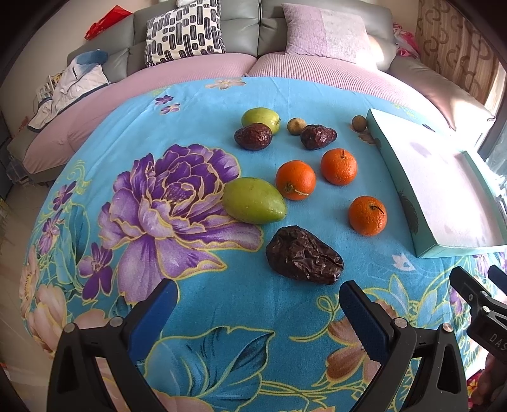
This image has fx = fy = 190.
Test: the green fruit at pixel x=252, y=201 width greater than 10 centimetres?

No

What distance is the orange at pixel x=296, y=179 from the camera at, in centimeters?

15.7 centimetres

